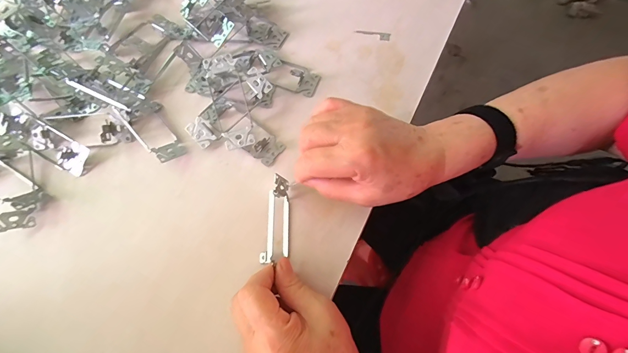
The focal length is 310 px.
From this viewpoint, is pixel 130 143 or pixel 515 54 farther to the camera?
pixel 515 54

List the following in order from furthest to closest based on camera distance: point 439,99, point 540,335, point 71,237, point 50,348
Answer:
1. point 439,99
2. point 71,237
3. point 50,348
4. point 540,335

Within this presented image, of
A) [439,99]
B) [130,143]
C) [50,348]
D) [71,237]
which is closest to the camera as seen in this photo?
[50,348]

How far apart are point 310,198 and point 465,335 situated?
185mm

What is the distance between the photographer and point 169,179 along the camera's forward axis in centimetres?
34.1

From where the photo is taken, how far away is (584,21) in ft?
4.211

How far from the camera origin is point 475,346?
21.9 centimetres

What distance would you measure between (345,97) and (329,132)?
13.0 cm

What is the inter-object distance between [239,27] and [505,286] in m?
0.400

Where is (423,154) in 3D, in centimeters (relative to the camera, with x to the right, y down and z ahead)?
(9.7, -2.0, 27.4)

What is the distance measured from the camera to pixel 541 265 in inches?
8.34

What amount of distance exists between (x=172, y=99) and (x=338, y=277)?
0.284 meters

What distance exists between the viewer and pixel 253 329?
24.3cm

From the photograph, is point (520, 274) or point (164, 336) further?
point (164, 336)

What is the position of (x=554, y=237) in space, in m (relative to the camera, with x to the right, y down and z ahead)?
(0.168, 0.043, 0.217)

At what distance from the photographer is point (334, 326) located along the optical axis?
259 mm

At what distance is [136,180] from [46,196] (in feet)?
0.307

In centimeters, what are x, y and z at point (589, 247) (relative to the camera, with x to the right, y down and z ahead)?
(17.2, 4.4, 19.4)

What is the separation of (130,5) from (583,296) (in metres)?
0.546

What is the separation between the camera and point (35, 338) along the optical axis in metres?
0.288

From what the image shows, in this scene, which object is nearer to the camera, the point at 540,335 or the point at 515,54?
the point at 540,335

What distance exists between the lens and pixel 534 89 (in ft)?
0.961

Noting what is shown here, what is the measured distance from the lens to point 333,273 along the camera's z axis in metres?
0.315
